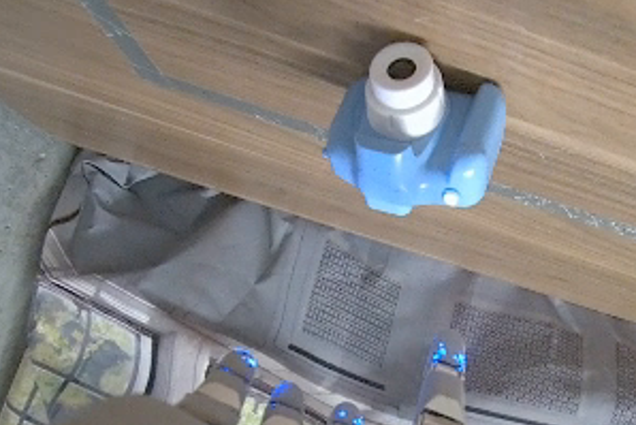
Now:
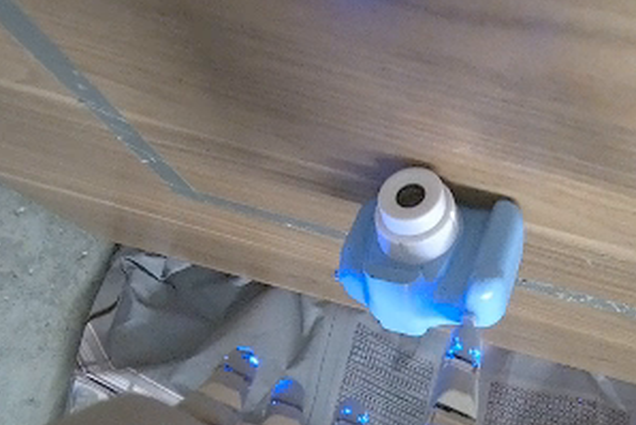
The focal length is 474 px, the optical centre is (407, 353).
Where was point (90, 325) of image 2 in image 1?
[52, 231]
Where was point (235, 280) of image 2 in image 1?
[202, 191]
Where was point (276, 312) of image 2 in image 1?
[244, 226]
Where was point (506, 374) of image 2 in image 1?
[470, 296]
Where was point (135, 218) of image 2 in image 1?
[97, 112]
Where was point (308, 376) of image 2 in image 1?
[277, 290]
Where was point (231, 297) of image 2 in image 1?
[198, 209]
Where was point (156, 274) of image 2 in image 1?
[120, 181]
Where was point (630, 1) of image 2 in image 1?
out of view
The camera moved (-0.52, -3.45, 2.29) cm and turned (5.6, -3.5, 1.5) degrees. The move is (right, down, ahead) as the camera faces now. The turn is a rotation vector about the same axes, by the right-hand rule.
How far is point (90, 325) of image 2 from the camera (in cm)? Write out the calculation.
In image 1: (52, 231)
Lens distortion: small, but non-square pixels can throw off triangulation
Estimated depth ≈ 57.0 cm
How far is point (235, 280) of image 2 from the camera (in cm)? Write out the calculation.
In image 1: (202, 191)
Lens distortion: small, but non-square pixels can throw off triangulation
Estimated depth ≈ 58.8 cm
